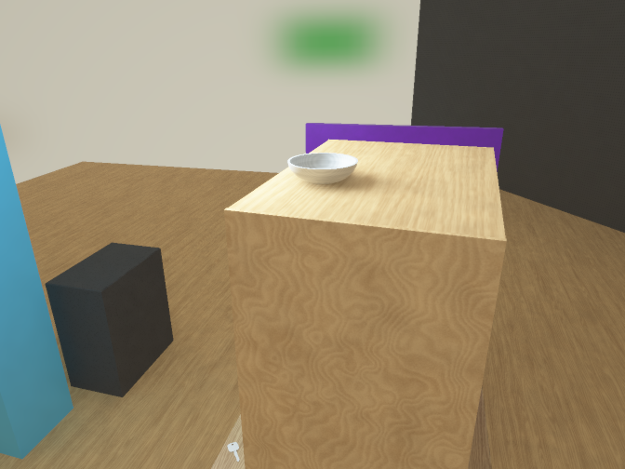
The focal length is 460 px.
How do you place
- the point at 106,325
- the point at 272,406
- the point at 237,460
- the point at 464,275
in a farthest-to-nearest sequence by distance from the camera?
the point at 106,325
the point at 237,460
the point at 272,406
the point at 464,275

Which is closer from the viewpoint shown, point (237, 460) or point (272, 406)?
point (272, 406)

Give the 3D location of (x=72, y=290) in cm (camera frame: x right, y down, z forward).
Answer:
(-101.3, 23.7, 190.8)

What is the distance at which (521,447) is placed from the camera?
73.14 inches

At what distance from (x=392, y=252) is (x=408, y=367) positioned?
5.80 inches

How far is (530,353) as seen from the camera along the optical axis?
2.41 m

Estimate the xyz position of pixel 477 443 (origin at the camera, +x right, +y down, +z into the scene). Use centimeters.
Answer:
(32.5, 41.1, 92.7)

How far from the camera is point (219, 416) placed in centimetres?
198.6

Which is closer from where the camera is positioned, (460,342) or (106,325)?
(460,342)

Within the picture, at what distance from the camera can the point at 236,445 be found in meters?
0.91

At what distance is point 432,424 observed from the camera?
0.57 meters

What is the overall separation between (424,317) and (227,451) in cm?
58.1

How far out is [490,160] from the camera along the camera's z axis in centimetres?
76.9

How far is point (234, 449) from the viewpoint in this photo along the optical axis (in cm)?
90.0

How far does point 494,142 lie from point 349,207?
0.82 m

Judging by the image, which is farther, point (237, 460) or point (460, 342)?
point (237, 460)

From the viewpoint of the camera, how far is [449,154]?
809 millimetres

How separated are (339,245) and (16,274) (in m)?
1.60

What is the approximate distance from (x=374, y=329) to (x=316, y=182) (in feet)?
0.71

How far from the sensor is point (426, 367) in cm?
54.4

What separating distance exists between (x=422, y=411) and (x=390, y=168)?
1.161ft

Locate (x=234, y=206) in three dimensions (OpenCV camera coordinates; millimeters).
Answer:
(-96, -35, 566)

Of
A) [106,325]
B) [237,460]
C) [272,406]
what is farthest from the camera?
[106,325]
